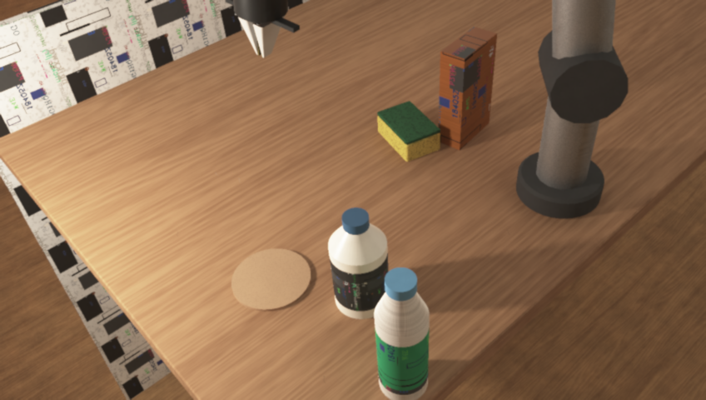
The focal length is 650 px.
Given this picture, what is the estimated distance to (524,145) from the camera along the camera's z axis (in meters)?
1.01

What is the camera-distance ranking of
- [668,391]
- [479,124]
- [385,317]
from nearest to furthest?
[385,317], [479,124], [668,391]

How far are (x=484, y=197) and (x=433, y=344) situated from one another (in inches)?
10.26

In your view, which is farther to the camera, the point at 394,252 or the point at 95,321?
the point at 95,321

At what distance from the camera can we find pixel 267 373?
2.412 feet

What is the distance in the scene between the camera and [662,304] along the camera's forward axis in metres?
1.76

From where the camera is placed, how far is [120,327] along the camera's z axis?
1.51 meters

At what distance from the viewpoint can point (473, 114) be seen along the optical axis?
3.257ft

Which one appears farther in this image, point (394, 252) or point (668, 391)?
point (668, 391)

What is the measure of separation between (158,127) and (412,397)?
2.167ft

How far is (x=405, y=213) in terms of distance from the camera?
912 mm

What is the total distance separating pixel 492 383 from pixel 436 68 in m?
0.84

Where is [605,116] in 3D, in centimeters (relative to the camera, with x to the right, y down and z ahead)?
(30.0, -9.9, 77.6)

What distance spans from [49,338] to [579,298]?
57.80 inches

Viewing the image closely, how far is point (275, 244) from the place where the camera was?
34.81 inches

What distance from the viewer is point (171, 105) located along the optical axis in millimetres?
1154

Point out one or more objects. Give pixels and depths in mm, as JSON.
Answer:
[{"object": "coaster", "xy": [270, 280], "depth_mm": 832}, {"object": "bottle", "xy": [402, 337], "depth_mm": 619}, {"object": "box", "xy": [466, 87], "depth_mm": 938}]

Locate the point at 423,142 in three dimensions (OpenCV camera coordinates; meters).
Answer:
(0.106, -0.087, 0.983)
